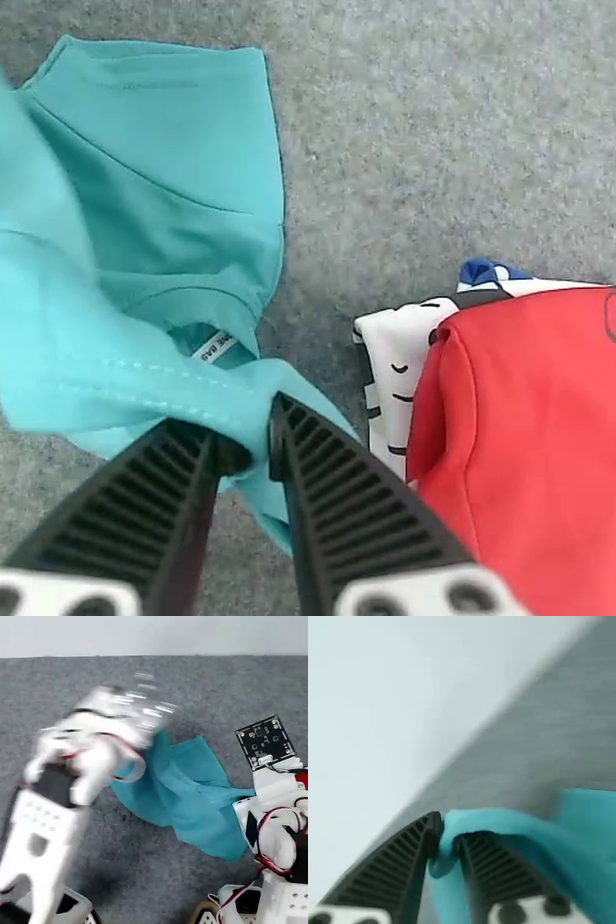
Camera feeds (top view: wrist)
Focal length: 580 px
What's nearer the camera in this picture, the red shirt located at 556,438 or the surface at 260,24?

red shirt located at 556,438

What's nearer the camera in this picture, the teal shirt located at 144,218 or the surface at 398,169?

teal shirt located at 144,218

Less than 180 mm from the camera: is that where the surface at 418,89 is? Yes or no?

No.

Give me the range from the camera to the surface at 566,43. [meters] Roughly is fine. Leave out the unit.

0.39

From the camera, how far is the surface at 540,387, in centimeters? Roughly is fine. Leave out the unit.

25

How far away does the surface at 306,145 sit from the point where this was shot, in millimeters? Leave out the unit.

327

